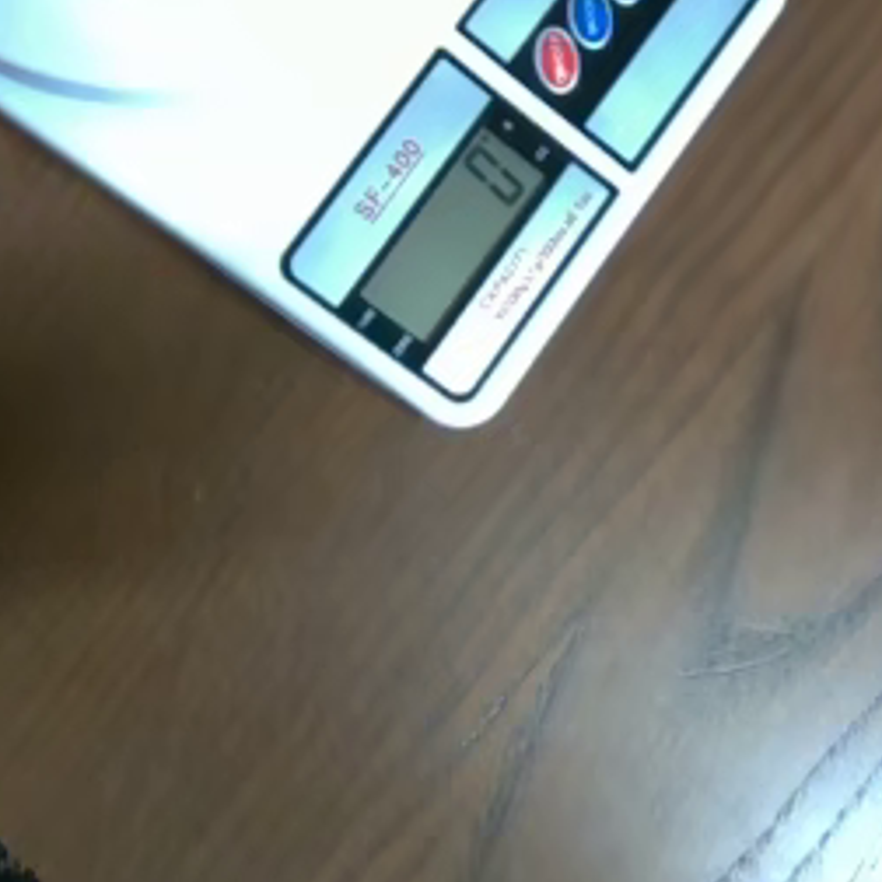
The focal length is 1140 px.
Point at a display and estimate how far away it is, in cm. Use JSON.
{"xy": [484, 194], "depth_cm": 27.6}
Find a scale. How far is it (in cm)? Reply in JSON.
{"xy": [400, 117], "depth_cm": 27.1}
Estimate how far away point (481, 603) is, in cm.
29.0
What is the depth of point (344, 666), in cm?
28.4
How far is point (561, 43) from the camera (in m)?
0.280
